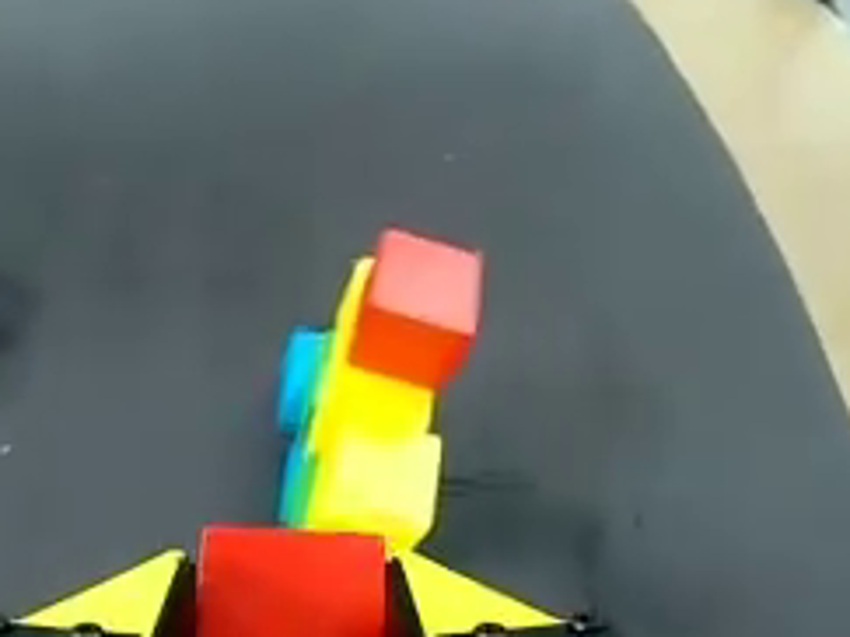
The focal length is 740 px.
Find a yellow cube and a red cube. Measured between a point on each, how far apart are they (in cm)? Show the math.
Yellow cube: pixel (376, 484), depth ≈ 19.1 cm
Red cube: pixel (421, 299), depth ≈ 19.7 cm
Offset in the image plane ≈ 5.0 cm
Depth offset = 19.7 - 19.1 = 0.6 cm
Straight-line distance = sqrt(offset in the image plane^2 + depth offset^2) = sqrt(5.0^2 + 0.6^2) = 5.0 cm
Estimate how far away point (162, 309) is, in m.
0.325
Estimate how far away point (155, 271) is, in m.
0.337
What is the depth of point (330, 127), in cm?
42.3
